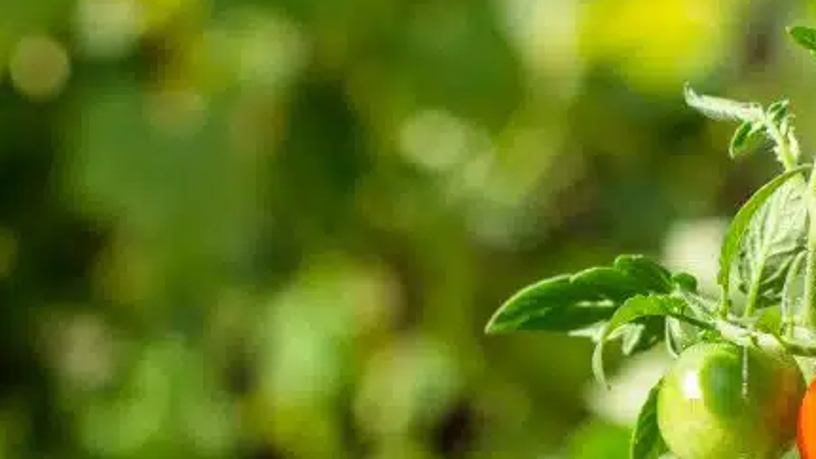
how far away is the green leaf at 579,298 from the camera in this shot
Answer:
44.8 centimetres
